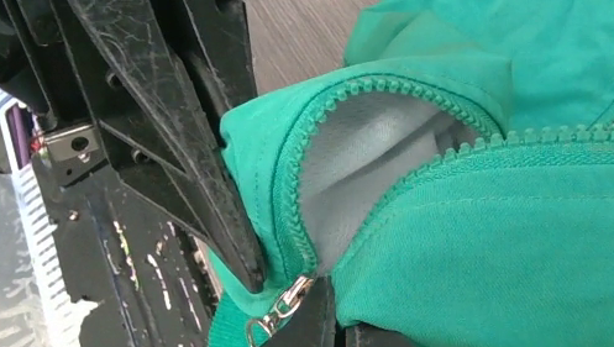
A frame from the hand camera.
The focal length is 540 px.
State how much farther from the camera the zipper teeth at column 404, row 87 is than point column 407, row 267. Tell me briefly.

Just about 3.4 cm.

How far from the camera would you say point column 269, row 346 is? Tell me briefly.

That's 9.3 cm.

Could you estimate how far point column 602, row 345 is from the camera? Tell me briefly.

It's roughly 10.2 cm from the lens.

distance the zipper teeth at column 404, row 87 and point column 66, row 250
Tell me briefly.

I get 39.2 cm.

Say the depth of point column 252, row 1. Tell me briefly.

It's about 49.0 cm away.

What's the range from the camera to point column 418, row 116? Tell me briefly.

Close to 14.2 cm.

